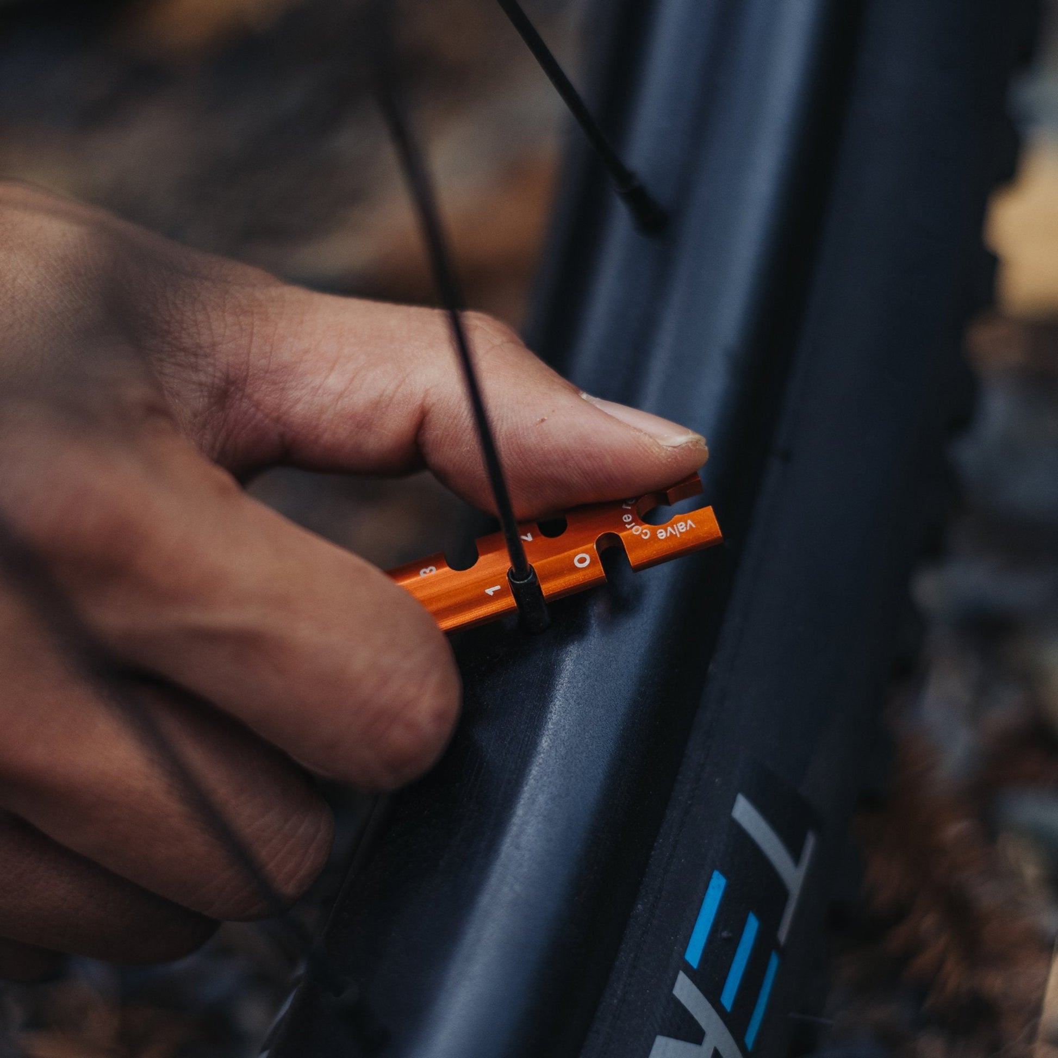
Prompt: depth from camera for the orange anodized tool at pixel x=558, y=556
I need it in metres. Round it.
Response: 0.22

